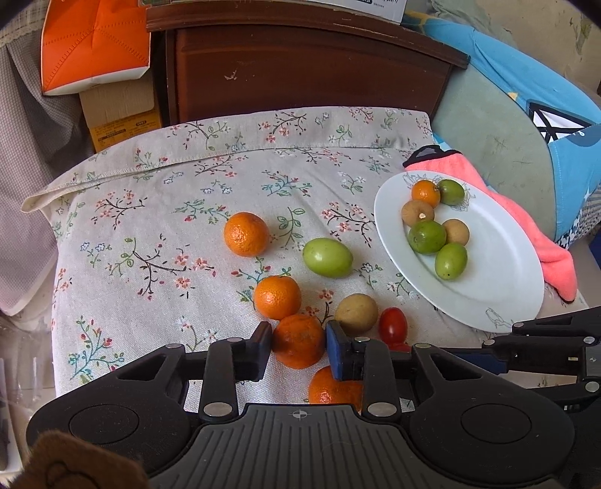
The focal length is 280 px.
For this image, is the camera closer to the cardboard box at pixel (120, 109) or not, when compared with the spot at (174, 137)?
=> no
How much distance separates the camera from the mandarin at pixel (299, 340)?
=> ~5.6 inches
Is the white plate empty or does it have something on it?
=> It has fruit on it.
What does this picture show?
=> A black gripper is at an orange fruit on a floral cloth, with other fruits and a white plate nearby.
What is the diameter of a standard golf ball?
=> A standard golf ball is about 43 mm in diameter.
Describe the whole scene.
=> A black robot gripper reaches over a surface covered with a floral cloth, where orange, green, brown and red fruits are scattered. To the right, a white plate holds more small fruits and rests partly on a pink cloth. Behind the cloth are a dark wooden piece of furniture and an orange box-like item.
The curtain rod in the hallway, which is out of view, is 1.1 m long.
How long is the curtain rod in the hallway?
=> The curtain rod in the hallway is 1.1 m long.
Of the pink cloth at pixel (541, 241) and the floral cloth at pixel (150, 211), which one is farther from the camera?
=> the pink cloth
